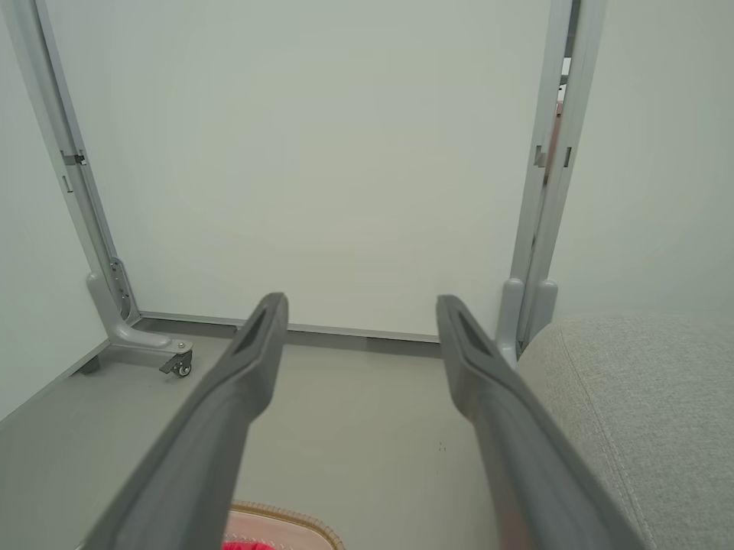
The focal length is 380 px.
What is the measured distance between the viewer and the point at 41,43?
0.68m

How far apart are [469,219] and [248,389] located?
72.7cm

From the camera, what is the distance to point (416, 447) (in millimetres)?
698

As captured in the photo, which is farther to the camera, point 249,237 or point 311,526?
point 249,237

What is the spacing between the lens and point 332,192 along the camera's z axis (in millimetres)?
777

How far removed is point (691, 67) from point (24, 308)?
1.24m

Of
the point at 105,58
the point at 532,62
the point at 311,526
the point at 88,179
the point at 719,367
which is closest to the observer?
the point at 719,367

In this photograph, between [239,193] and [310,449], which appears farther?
[239,193]

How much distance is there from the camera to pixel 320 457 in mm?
678

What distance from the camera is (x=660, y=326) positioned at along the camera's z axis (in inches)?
16.68

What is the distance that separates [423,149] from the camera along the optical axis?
716mm

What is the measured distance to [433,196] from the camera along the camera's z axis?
2.465 ft

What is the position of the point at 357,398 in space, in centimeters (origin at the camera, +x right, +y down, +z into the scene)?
(-2.1, 26.5, 81.0)

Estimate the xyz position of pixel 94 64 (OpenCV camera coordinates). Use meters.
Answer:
(-0.562, -0.436, 0.726)

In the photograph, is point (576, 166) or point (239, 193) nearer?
point (576, 166)

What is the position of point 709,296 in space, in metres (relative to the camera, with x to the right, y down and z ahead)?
(0.666, 0.041, 0.741)

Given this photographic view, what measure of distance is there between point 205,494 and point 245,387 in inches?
0.96

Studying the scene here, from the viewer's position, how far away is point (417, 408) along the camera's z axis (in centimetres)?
78.4

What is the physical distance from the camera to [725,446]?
278 millimetres

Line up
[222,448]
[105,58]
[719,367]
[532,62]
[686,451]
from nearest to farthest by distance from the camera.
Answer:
[222,448] → [686,451] → [719,367] → [532,62] → [105,58]

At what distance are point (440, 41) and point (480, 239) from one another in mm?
368

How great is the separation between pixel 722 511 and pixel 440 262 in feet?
1.97

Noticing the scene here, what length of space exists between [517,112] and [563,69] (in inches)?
3.75
